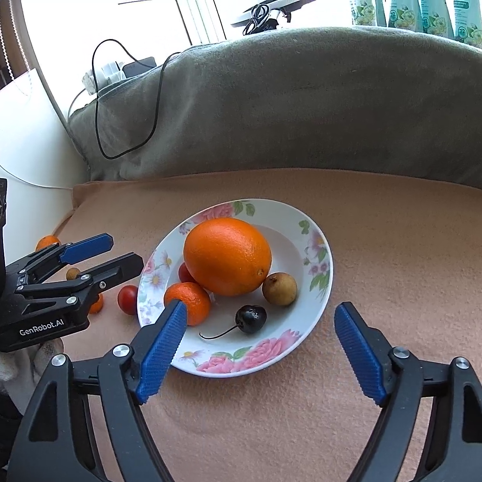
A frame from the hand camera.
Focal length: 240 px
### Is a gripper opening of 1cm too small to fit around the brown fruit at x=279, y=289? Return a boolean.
True

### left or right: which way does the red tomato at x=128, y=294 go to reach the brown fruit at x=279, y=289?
right

